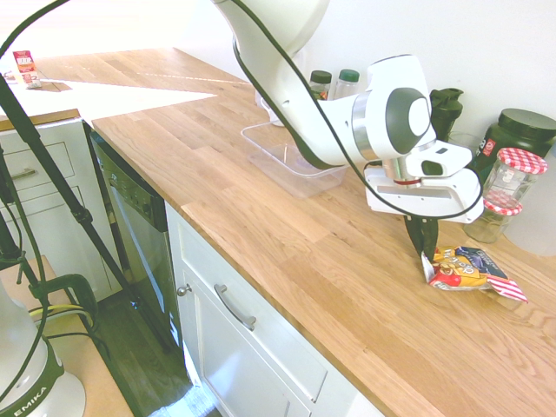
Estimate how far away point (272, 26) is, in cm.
29.8
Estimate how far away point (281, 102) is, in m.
0.429
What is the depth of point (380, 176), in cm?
59.1
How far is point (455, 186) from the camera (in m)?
0.476
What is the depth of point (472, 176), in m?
0.482
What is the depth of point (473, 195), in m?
0.479
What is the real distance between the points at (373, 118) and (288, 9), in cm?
18.3
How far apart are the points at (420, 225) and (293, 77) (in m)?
0.341
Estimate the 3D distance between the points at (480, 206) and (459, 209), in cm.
2.9
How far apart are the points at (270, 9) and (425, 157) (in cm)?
31.9
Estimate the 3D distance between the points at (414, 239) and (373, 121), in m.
0.272
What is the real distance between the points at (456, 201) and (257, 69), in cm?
33.9
